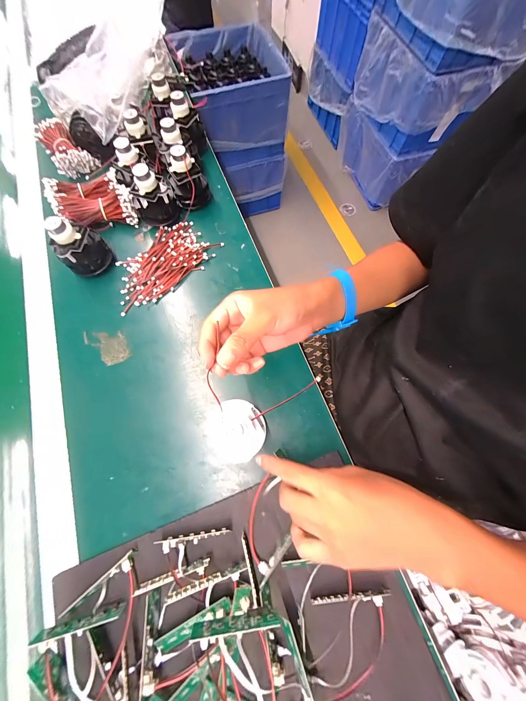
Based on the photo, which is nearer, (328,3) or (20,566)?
(20,566)

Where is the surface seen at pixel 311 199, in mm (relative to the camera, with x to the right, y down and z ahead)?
(298, -922, 1456)

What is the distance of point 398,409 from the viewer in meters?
0.307

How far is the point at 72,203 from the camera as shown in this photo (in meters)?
0.393

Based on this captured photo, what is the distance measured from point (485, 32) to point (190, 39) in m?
1.068

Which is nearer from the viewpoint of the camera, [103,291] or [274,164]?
[103,291]

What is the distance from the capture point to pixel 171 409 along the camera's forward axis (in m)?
0.335

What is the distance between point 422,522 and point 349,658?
17.2cm

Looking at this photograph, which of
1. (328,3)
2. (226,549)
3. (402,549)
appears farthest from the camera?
(328,3)

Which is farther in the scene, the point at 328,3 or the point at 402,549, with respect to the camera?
the point at 328,3

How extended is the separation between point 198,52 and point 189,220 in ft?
3.922

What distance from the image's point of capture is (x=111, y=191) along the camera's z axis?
415mm

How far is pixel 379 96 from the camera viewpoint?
103.8 centimetres

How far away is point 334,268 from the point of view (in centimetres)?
156.2

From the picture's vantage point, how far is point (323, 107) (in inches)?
58.37

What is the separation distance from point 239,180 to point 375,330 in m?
1.153

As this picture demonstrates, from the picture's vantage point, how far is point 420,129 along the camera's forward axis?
0.998 metres

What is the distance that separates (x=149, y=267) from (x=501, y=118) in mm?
433

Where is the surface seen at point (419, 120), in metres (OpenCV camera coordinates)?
(0.632, -0.927, 0.958)

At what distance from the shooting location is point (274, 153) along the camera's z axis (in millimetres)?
1118

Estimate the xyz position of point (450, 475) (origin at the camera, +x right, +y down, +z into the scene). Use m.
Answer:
(0.232, 0.153, 0.295)

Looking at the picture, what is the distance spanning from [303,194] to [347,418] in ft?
4.960

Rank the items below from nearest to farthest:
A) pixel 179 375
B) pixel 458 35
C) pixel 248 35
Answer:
1. pixel 179 375
2. pixel 458 35
3. pixel 248 35
